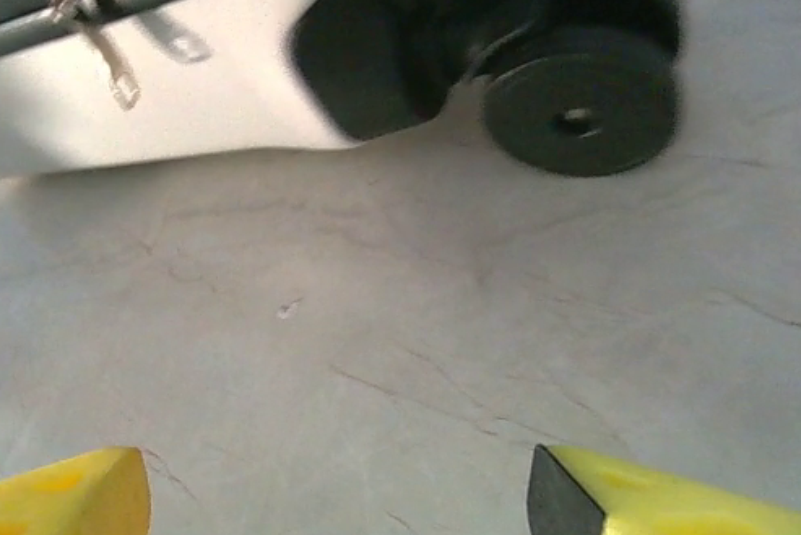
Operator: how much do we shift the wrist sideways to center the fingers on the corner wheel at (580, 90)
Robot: Right: 0.070 m.
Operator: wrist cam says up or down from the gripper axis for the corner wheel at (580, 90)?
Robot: Up.
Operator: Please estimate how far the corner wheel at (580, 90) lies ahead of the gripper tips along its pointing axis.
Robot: About 0.115 m.
